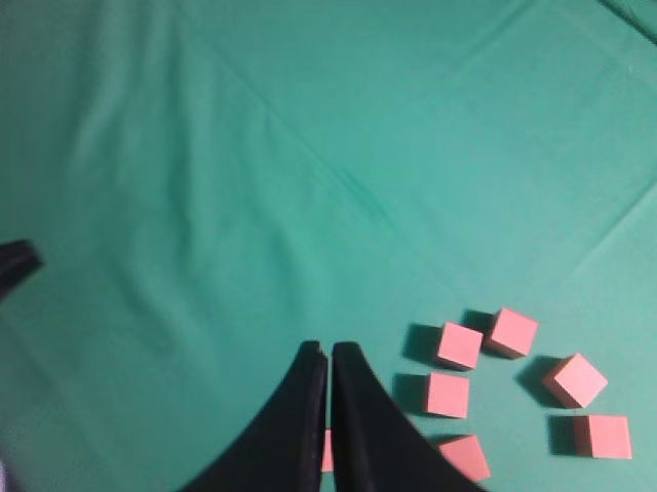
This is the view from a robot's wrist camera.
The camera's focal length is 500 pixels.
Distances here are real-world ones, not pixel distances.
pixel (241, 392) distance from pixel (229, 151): 0.239 metres
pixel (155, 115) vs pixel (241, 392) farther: Pixel (155, 115)
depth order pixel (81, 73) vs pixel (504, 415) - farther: Pixel (81, 73)
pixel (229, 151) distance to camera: 0.520 metres
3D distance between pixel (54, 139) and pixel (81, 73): 0.083 metres
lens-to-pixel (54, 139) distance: 0.521 metres
